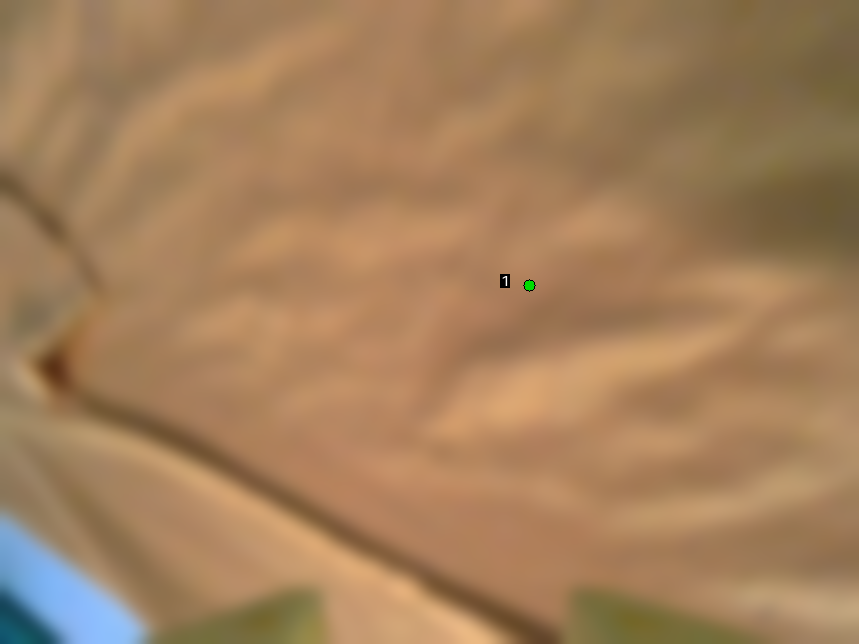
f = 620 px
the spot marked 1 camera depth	7 inches.
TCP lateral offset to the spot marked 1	Right: 1 inch.
